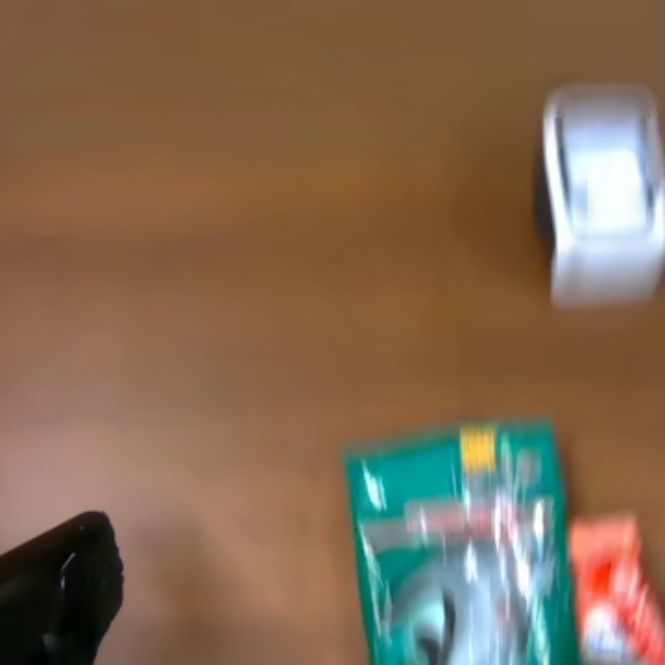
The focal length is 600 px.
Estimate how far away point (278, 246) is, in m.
0.523
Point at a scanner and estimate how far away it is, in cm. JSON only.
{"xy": [604, 194], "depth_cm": 45.8}
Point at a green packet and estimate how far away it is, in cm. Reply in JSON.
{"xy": [455, 536], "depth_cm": 37.7}
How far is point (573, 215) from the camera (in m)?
0.454
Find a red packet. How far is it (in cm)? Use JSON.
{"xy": [614, 592], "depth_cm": 35.7}
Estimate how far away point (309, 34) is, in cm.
45.1
